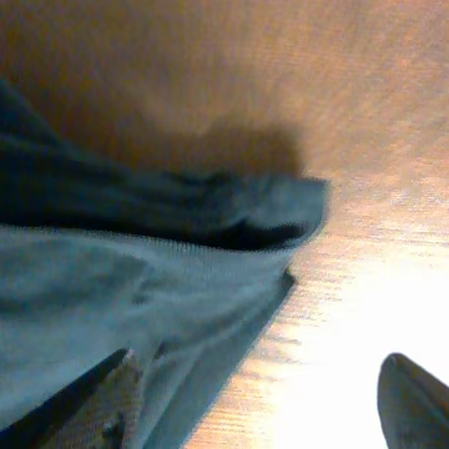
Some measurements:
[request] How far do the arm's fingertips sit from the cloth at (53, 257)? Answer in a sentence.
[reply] I'd put it at 11.6 cm.
